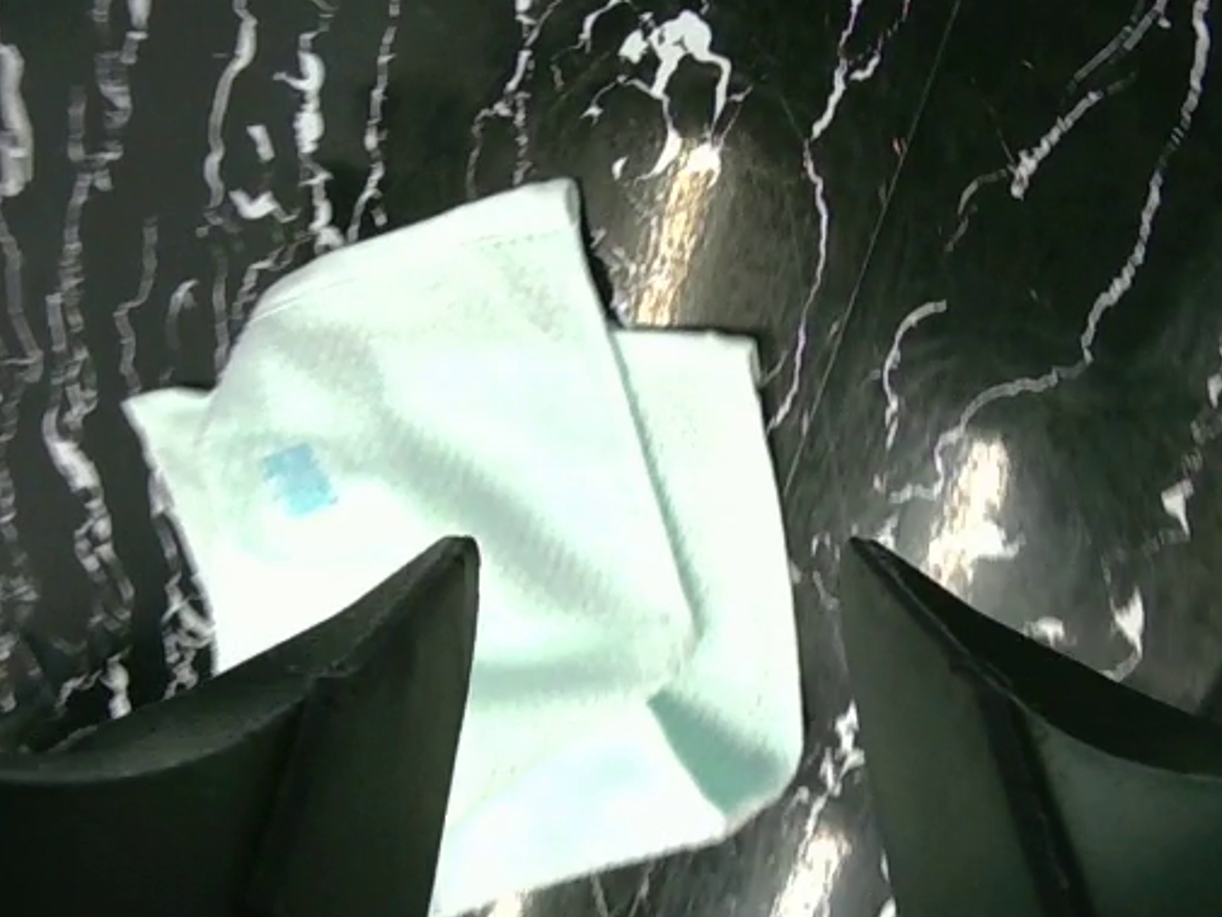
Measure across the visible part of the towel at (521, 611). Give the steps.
Actual size ≈ 21.5 cm
Opposite edges: (389, 235), (611, 865)
Size in the image = √((611 − 389)² + (865 − 235)²) = 668 px
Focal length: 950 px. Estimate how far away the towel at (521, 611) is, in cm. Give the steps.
Distance from the camera = focal length × actual size / size in the image = 950 × 21.5 / 668 = 30.6 cm
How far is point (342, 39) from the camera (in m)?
0.275
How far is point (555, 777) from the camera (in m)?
0.305
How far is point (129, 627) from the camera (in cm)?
39.3
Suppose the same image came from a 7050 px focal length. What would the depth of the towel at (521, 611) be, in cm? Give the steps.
Distance from the camera = focal length × actual size / size in the image = 7050 × 21.5 / 668 = 226.9 cm
